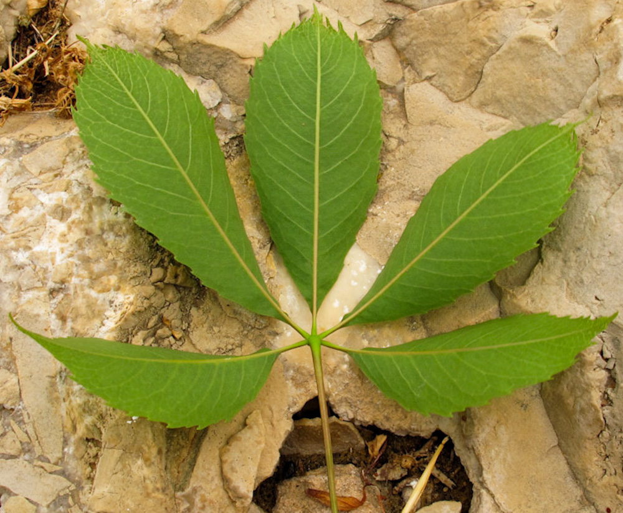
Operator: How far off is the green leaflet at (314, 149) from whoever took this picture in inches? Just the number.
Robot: 13.3
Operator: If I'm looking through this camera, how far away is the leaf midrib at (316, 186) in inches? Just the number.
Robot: 13.3
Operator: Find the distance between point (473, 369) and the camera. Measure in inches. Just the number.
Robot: 12.5
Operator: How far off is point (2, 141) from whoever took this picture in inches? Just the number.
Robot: 13.7
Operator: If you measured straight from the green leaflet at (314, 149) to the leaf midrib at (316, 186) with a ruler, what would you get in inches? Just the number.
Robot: 0.5
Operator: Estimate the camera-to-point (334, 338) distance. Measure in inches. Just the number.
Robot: 13.8
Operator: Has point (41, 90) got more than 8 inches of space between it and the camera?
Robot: yep
